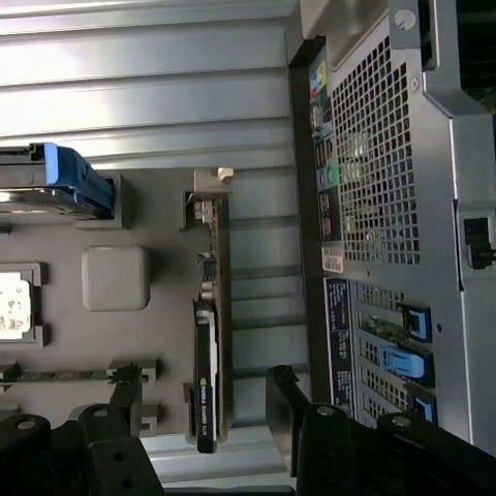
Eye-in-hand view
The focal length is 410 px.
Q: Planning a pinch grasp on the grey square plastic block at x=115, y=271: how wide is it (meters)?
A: 0.029
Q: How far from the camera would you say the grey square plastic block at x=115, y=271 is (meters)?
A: 0.178
